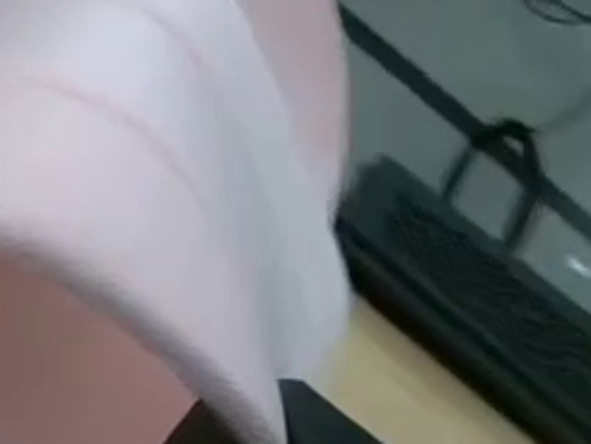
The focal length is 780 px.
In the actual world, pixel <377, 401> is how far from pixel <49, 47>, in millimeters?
253

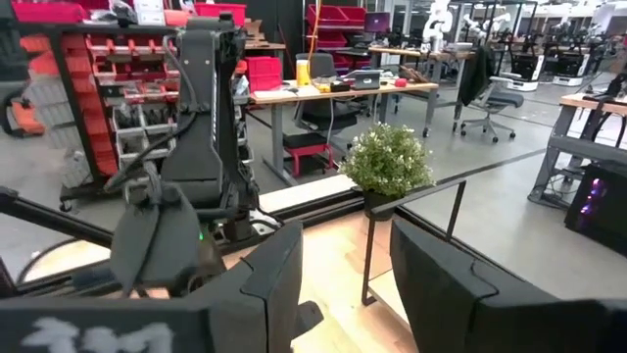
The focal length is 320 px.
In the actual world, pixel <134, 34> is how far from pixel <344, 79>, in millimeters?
1541

